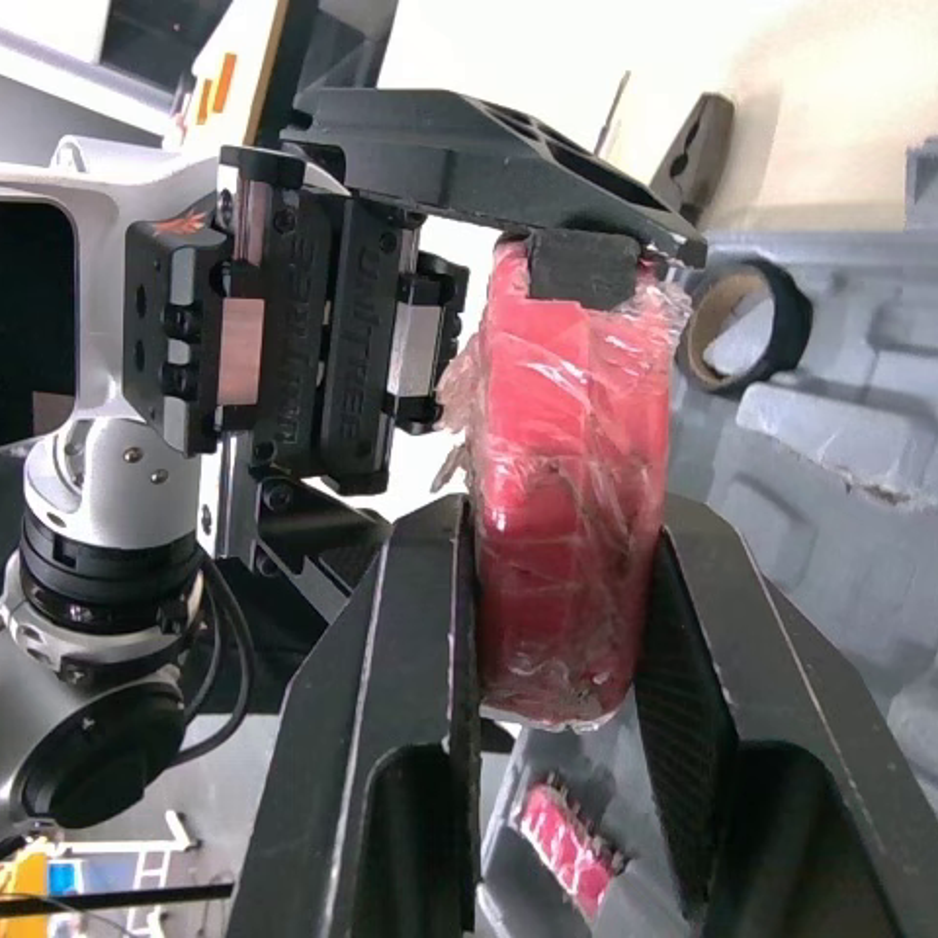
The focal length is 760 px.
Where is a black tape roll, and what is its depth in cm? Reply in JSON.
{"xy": [720, 288], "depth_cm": 23.6}
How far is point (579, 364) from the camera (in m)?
0.074
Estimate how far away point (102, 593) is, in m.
0.253
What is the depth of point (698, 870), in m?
0.064
